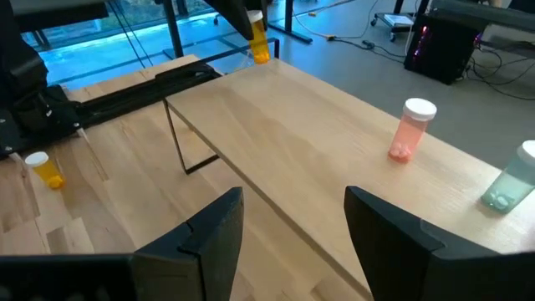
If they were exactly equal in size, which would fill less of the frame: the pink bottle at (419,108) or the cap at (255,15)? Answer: the cap
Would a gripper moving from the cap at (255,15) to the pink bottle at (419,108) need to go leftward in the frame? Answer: no
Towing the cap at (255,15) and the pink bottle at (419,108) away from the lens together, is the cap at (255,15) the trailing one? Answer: no
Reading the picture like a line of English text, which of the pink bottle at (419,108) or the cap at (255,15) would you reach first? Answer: the cap
